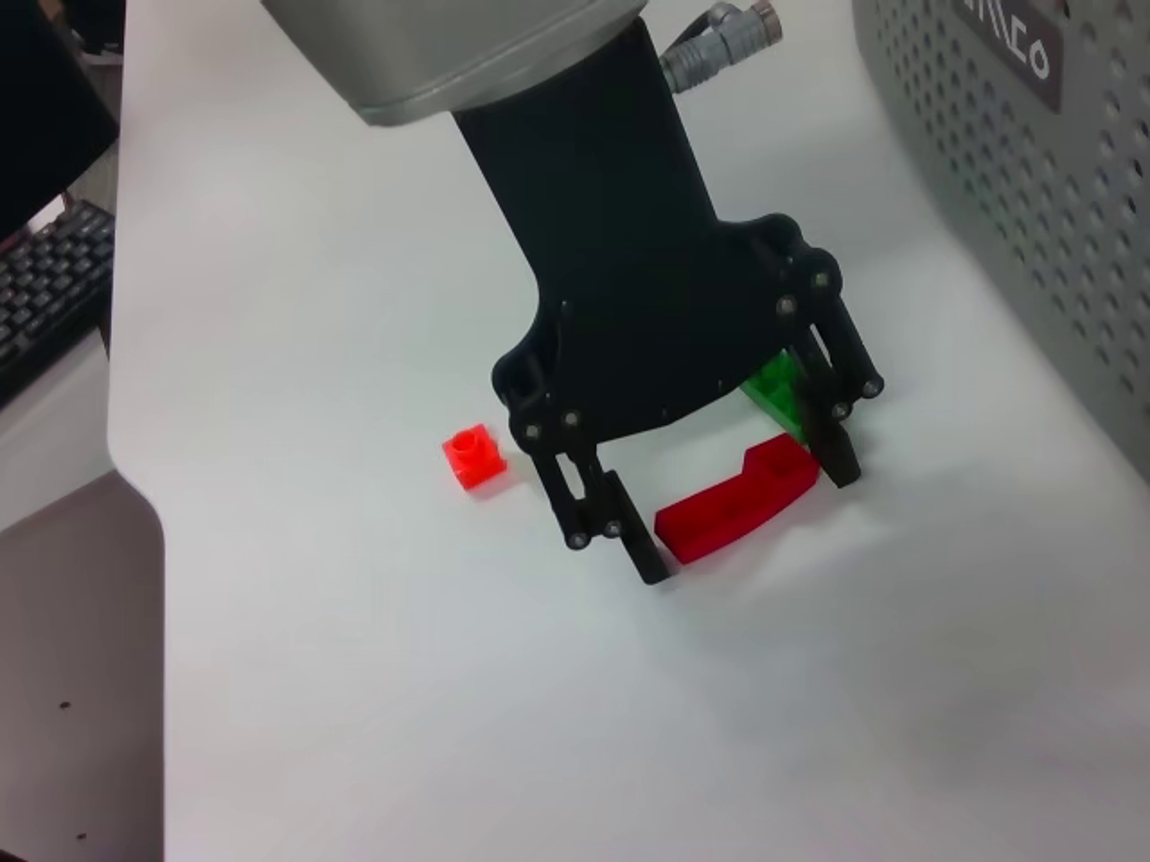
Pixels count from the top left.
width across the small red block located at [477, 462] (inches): 0.6
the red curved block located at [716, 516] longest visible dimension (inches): 1.9
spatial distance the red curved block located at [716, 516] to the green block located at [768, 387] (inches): 1.8
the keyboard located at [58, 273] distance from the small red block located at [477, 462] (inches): 22.7
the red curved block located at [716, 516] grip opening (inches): 0.6
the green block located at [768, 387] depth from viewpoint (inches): 13.0
